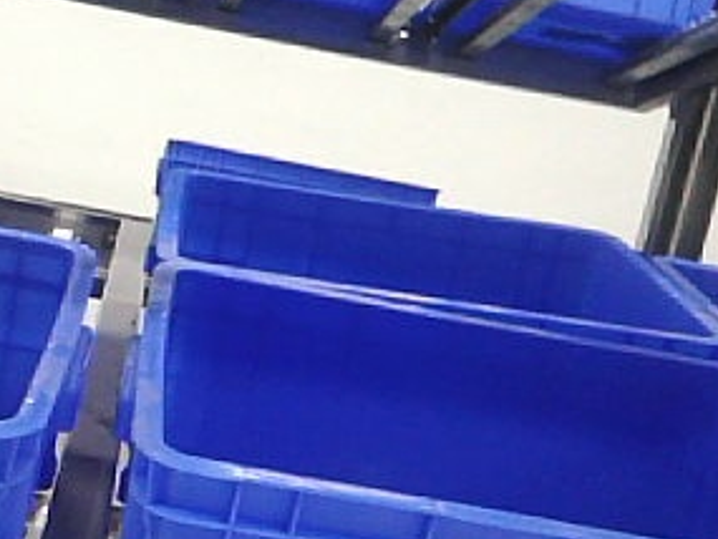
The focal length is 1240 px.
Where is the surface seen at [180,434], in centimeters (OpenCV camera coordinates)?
(-12.8, 11.8, 87.7)

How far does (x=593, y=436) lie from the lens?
0.92 meters

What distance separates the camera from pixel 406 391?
89.4cm

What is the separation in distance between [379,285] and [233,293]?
344mm

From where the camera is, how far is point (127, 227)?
149.3 centimetres

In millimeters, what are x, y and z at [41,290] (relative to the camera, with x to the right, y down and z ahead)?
(-219, 14, 841)

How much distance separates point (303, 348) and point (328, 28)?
170.6 centimetres

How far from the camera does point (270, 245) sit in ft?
3.77

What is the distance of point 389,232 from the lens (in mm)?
1181

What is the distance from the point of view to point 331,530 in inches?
22.58

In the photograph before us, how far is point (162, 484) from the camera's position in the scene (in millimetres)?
560

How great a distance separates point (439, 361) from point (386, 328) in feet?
0.15

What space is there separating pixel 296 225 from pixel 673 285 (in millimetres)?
332

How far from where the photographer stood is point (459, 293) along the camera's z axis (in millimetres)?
1212

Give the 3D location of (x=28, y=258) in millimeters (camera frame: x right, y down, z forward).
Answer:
(-226, -8, 834)

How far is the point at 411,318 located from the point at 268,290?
0.10m

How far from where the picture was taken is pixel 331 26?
8.191 feet
